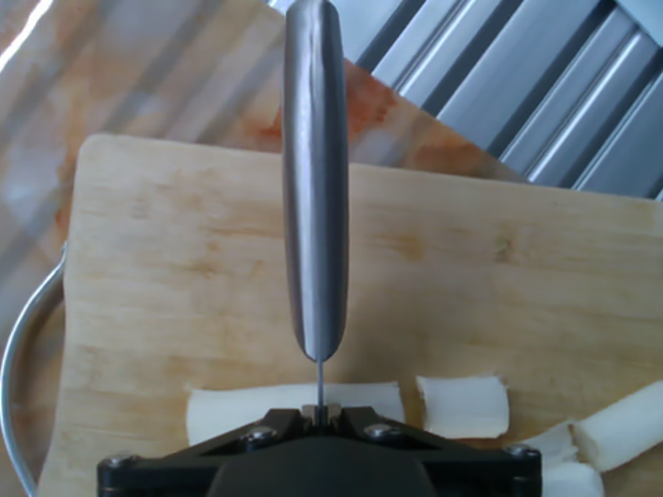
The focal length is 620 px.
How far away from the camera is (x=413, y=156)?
314 mm

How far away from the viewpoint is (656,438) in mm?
284

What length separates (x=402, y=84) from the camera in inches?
12.45

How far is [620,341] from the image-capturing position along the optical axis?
299 millimetres

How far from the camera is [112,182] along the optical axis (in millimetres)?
289

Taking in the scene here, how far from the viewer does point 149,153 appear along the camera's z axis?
290 millimetres

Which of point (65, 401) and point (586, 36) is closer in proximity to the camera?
point (65, 401)

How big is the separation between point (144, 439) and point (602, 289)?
0.226 m

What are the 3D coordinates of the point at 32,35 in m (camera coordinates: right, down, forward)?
(-0.146, -0.104, 0.306)

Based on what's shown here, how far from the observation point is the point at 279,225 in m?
0.292

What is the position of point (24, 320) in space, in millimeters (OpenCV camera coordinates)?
(-146, 34, 299)

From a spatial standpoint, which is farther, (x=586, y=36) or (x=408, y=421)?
(x=586, y=36)

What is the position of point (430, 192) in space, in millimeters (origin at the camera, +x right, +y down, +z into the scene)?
(47, -27, 295)

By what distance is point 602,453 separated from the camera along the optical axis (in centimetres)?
28.0

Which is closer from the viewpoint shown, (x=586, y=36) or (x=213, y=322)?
(x=213, y=322)

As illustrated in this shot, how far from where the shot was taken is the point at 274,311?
292mm

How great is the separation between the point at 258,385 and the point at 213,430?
0.029 metres

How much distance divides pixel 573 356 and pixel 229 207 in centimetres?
17.8

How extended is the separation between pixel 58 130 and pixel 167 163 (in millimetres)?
62

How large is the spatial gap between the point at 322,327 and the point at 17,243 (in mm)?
208

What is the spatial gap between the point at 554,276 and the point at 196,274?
16.9 centimetres
